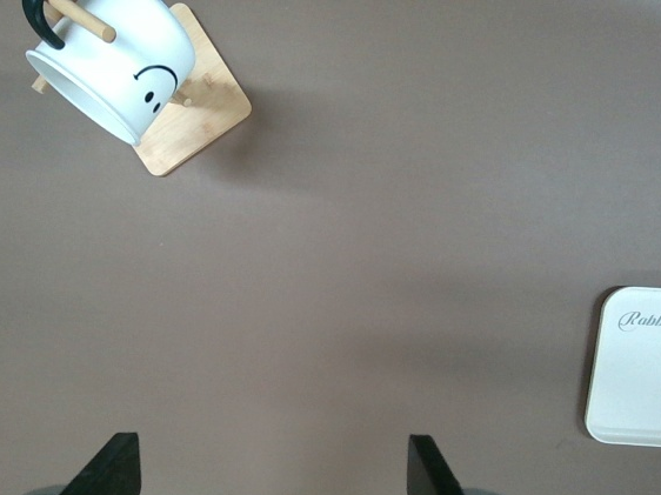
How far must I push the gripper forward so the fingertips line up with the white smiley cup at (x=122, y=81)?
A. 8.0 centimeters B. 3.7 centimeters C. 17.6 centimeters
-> C
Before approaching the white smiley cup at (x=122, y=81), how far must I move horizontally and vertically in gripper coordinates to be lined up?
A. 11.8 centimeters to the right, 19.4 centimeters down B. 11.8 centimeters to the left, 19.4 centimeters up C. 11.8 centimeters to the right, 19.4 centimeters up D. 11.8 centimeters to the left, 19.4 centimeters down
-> B
